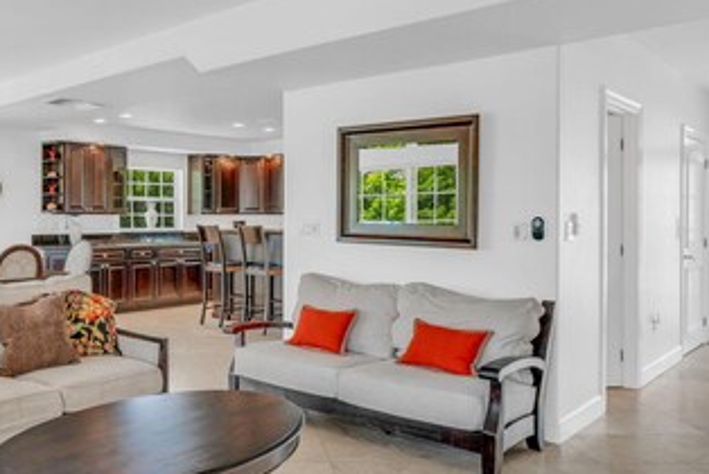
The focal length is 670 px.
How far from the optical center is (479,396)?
362cm

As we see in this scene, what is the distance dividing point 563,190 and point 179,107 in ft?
14.6

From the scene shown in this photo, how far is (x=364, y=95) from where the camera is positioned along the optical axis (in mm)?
4913

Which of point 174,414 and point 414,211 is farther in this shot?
point 414,211

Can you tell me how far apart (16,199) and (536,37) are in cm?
633

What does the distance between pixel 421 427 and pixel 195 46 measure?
2.80 m

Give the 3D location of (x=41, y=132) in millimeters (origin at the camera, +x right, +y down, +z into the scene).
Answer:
(-3958, -1335, 7789)

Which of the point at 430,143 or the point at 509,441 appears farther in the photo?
the point at 430,143

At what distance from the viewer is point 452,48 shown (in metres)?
4.04

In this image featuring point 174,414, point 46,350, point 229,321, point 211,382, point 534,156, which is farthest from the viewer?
point 229,321

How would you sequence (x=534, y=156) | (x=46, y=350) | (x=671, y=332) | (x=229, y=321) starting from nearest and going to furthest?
1. (x=46, y=350)
2. (x=534, y=156)
3. (x=671, y=332)
4. (x=229, y=321)

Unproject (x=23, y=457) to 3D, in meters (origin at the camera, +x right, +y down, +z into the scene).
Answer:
(-1.15, 0.77, 2.14)

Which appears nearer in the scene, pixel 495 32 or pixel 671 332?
pixel 495 32

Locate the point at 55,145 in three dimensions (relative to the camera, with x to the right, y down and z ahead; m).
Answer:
(-3.80, -1.16, 7.85)

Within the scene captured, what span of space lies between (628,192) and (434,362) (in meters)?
2.42

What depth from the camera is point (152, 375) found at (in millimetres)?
3679

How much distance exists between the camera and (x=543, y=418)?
13.7 feet

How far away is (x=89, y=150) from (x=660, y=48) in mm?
6242

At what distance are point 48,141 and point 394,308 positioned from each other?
5.57 metres

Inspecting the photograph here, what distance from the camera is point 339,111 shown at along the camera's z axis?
504 cm

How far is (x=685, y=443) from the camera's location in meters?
4.43

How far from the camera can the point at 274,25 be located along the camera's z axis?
3990 mm

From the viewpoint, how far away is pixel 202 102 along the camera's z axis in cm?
665
